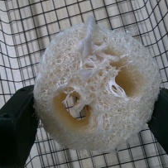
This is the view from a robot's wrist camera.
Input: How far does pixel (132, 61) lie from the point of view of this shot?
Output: 6.8 cm
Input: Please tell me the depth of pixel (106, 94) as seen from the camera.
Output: 7.1 cm
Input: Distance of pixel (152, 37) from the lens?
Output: 18.2 cm
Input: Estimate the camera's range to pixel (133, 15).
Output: 18.4 cm
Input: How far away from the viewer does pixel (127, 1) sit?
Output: 18.5 cm
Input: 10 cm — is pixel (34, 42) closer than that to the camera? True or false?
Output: false
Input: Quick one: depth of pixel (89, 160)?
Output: 18.1 cm
